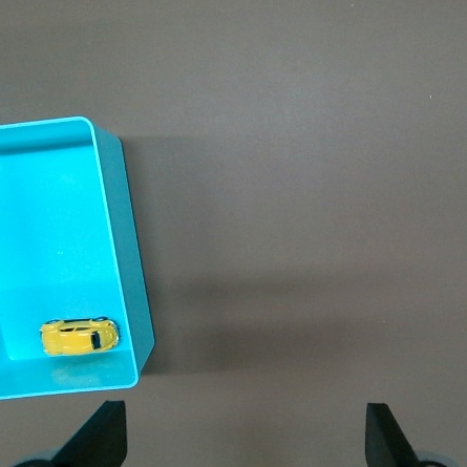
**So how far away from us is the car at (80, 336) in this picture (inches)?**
21.9in

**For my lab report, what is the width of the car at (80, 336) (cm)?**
4.8cm

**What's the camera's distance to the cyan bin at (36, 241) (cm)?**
56.7cm

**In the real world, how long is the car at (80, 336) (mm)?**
104mm

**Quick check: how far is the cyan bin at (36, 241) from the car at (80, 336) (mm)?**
147mm

